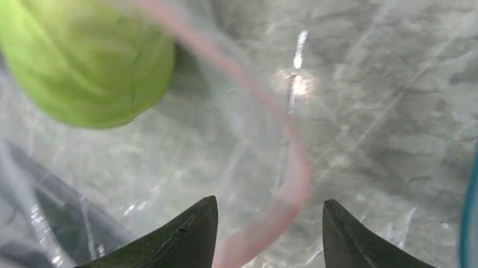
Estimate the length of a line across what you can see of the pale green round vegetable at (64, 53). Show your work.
Physical span ≈ 6.2 cm
Edges: (30, 97), (107, 0)
Span in pixels = √((107 − 30)² + (97 − 0)²) = 124 px
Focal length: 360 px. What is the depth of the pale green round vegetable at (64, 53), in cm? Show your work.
Depth = focal length × physical span ÷ span in pixels = 360 × 6.2 ÷ 124 = 18.0 cm
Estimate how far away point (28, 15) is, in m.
0.16
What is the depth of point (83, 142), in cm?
33.9
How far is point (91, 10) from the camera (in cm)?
16.6
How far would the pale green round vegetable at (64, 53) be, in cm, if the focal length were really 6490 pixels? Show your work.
Depth = focal length × physical span ÷ span in pixels = 6490 × 6.2 ÷ 124 = 324.5 cm
